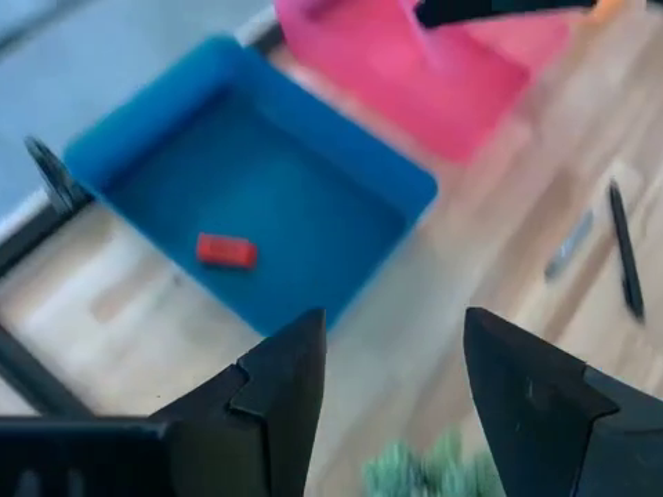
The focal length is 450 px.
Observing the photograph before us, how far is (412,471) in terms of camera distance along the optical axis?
0.853 feet

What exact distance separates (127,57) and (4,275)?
1.41 metres

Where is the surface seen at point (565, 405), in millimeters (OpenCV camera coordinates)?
(34, 23, 62)

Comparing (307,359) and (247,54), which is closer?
(307,359)

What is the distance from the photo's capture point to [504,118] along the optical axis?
46.9 centimetres

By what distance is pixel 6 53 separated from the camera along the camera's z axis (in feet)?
5.15

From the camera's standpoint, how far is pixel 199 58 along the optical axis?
41.9 centimetres

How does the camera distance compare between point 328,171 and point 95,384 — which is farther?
point 328,171

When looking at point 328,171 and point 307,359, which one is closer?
point 307,359

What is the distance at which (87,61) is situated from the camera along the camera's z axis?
61.44 inches

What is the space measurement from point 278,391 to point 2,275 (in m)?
0.43

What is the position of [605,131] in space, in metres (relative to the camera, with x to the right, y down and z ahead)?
(0.299, -0.127, 0.466)

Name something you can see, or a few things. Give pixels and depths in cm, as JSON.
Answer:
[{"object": "red eraser", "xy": [224, 249], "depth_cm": 39.9}, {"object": "blue bin", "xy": [249, 207], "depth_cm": 42.4}]

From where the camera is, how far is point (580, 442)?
0.06m

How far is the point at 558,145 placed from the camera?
45.8cm

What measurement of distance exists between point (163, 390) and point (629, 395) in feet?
1.19

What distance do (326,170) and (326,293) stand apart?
124mm

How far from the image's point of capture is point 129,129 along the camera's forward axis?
0.40m
